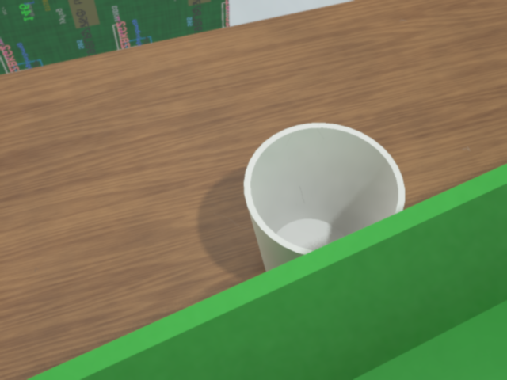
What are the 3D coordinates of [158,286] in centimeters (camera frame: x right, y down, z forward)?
(-5.3, 5.4, 36.6)

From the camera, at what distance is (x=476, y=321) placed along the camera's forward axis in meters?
0.355

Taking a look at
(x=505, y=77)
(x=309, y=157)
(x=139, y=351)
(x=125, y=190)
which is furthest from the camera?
(x=505, y=77)

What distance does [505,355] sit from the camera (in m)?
0.345

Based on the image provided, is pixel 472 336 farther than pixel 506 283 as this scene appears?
Yes

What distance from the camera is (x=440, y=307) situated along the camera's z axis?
0.298m

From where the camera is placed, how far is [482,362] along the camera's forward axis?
343mm

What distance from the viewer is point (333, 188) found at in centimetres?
36.3

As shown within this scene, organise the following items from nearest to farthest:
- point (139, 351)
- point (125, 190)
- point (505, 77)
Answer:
point (139, 351) < point (125, 190) < point (505, 77)

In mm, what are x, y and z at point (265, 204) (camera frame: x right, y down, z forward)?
(7, 8, 351)

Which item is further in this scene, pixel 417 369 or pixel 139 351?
pixel 417 369

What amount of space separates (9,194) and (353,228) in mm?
209

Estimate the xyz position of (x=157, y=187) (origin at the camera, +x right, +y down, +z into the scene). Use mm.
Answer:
(-60, -2, 402)

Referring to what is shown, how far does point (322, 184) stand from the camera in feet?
1.193

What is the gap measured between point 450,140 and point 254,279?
11.00 inches

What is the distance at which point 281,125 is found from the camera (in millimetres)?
430

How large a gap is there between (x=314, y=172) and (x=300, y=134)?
0.103ft

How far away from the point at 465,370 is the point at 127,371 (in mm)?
221

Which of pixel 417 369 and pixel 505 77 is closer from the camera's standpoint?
pixel 417 369

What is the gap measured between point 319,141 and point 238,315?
170mm

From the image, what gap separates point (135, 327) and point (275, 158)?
119 millimetres

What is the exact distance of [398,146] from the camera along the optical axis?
0.422 meters

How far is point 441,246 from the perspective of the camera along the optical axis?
0.224 m
